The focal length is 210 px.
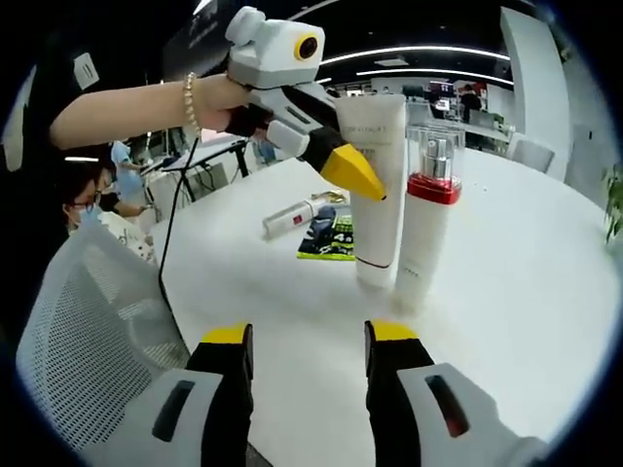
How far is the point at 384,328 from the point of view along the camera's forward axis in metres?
0.09

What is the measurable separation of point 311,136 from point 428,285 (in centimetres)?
15.3

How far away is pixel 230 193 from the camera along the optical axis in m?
0.58

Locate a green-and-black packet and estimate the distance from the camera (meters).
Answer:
(331, 233), 0.308 meters

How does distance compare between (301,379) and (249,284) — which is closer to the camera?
(301,379)

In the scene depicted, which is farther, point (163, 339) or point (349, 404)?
point (163, 339)

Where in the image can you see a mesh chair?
[88, 331]

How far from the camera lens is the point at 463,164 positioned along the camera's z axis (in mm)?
513

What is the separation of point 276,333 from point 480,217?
0.38 meters

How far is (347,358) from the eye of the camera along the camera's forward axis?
15.4cm

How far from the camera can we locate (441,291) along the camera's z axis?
0.616 ft

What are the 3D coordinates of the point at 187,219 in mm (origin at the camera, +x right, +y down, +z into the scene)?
(-322, -40, 483)

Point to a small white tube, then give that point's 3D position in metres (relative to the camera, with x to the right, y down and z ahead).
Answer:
(291, 216), at (-0.027, -0.029, 0.331)

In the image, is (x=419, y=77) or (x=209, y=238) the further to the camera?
(x=419, y=77)

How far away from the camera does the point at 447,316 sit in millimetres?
161

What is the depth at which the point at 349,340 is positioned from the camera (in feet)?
0.56

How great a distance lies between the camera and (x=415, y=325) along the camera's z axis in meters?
0.17

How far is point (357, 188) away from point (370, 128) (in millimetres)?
48

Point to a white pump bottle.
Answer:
(424, 229)

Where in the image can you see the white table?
(526, 291)

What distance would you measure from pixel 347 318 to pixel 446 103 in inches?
207.32

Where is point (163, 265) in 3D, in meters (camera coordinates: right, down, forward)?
(-0.278, 0.059, 0.322)
